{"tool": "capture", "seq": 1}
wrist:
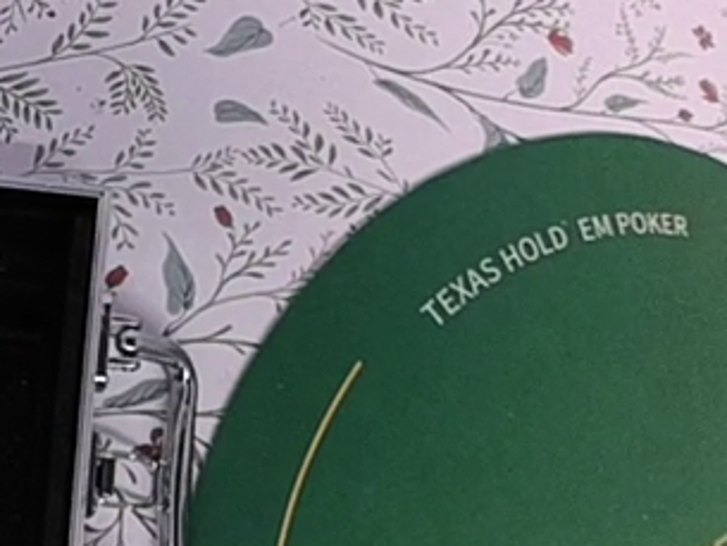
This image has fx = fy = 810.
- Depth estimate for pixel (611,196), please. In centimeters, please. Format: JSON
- {"value_cm": 39.3}
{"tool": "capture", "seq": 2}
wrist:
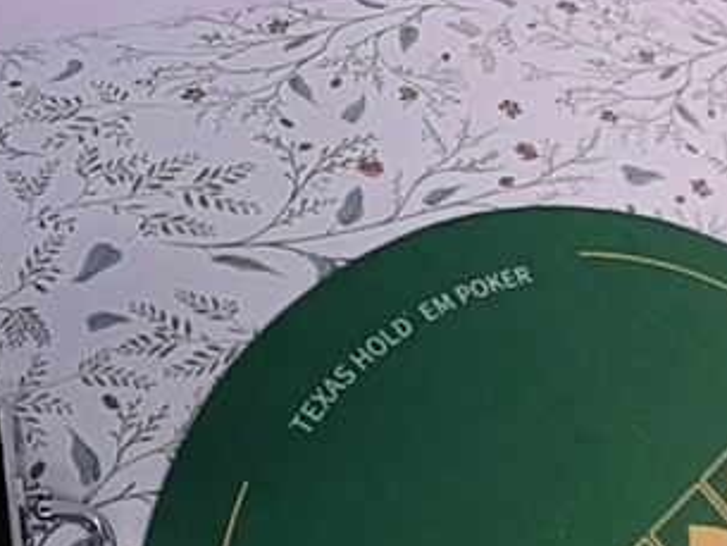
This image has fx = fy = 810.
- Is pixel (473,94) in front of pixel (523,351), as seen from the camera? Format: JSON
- {"value": false}
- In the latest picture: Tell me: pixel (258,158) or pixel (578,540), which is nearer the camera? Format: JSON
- {"value": "pixel (578,540)"}
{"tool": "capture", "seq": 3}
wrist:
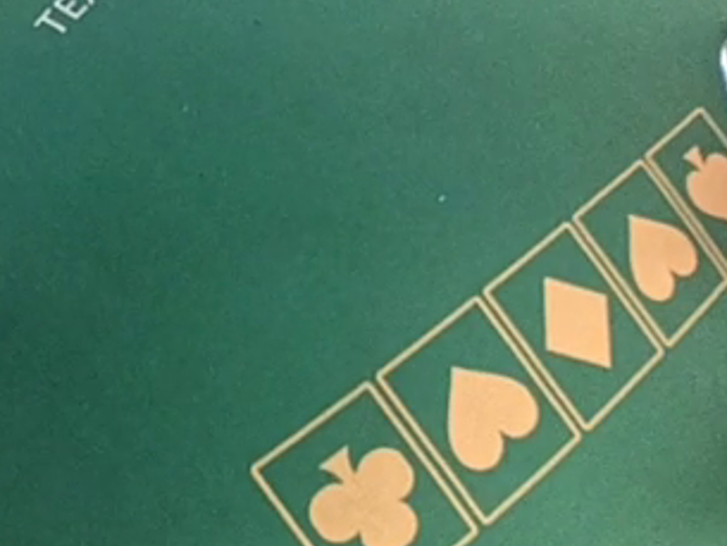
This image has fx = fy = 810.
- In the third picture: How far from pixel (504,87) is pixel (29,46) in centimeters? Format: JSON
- {"value_cm": 16.1}
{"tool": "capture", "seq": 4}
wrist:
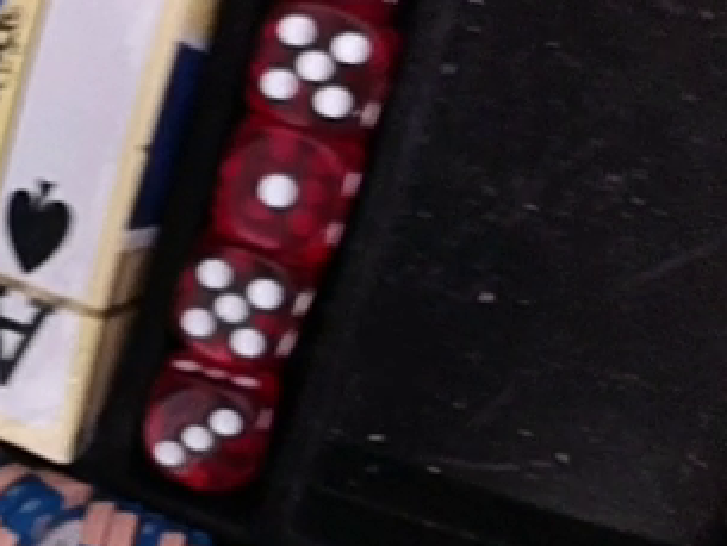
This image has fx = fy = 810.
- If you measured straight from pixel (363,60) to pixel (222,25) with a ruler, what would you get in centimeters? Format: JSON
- {"value_cm": 1.9}
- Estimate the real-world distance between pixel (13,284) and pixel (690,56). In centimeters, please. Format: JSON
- {"value_cm": 9.7}
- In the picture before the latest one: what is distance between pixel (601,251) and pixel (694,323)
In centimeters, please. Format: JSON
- {"value_cm": 4.4}
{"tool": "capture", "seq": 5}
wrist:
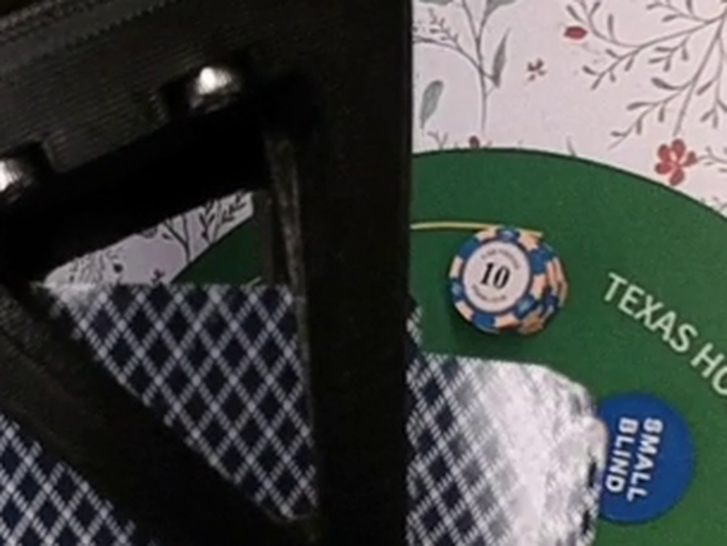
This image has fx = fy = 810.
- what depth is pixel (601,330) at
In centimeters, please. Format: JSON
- {"value_cm": 31.5}
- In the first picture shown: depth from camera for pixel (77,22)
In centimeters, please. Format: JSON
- {"value_cm": 32.7}
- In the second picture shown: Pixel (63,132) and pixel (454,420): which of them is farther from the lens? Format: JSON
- {"value": "pixel (63,132)"}
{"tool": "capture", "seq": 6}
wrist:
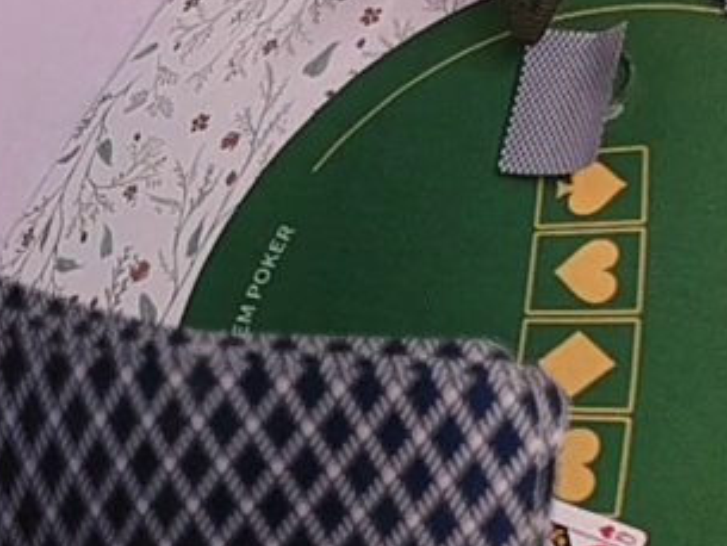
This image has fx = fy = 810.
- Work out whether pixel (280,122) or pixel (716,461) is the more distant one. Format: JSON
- {"value": "pixel (280,122)"}
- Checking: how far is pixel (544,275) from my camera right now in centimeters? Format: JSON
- {"value_cm": 38.1}
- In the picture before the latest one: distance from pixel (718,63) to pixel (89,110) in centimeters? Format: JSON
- {"value_cm": 31.1}
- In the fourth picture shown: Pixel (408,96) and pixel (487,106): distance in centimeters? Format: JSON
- {"value_cm": 1.5}
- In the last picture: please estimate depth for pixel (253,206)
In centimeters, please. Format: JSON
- {"value_cm": 49.3}
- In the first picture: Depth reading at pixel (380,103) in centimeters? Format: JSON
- {"value_cm": 36.5}
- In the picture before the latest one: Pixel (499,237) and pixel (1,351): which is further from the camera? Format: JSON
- {"value": "pixel (499,237)"}
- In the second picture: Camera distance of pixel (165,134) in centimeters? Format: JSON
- {"value_cm": 49.1}
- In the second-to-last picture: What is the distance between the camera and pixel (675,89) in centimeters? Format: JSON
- {"value_cm": 32.4}
